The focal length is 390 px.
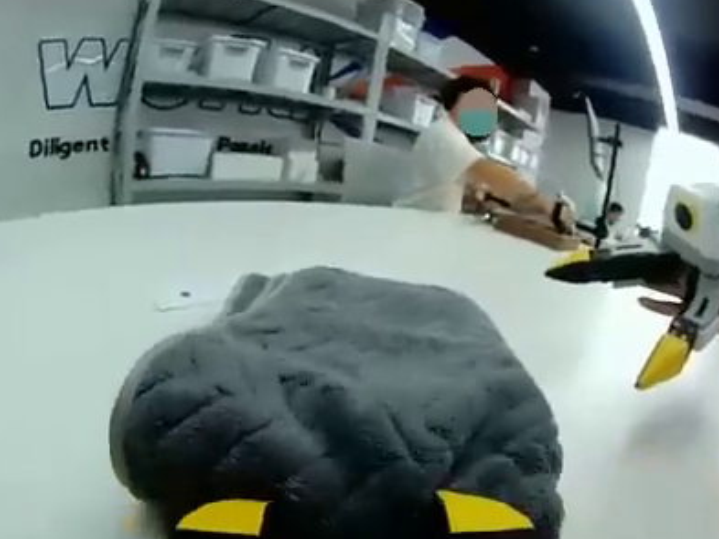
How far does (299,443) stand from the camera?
0.351 feet

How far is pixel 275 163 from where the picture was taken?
2.433m

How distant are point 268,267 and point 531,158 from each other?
4.859m

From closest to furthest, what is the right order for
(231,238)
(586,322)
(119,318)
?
(119,318) → (586,322) → (231,238)

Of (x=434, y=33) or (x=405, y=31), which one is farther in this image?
(x=434, y=33)

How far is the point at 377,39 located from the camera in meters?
2.376

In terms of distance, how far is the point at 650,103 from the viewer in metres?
3.792

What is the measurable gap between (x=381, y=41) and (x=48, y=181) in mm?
2338

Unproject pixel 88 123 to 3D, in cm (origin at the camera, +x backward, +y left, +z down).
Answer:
(-184.7, 164.0, -97.8)

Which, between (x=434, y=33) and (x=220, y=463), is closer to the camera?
(x=220, y=463)

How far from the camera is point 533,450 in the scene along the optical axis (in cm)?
11.8

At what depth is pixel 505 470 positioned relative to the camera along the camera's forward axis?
0.111 m

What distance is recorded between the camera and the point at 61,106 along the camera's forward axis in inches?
66.16

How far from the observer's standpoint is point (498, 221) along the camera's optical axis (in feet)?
4.349

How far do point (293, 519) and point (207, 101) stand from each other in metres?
2.770

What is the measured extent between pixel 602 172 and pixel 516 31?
257.6 cm

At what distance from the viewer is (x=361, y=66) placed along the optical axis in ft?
9.943

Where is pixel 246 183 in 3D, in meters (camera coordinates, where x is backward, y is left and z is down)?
(-2.240, 0.676, -0.532)

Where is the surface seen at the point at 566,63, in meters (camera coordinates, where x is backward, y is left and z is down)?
(-3.775, -2.492, -2.631)

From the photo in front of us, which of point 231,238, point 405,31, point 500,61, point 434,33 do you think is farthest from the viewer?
point 500,61

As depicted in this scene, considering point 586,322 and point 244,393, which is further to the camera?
point 586,322

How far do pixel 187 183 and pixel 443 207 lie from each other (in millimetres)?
1365

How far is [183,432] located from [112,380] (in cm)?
12.8
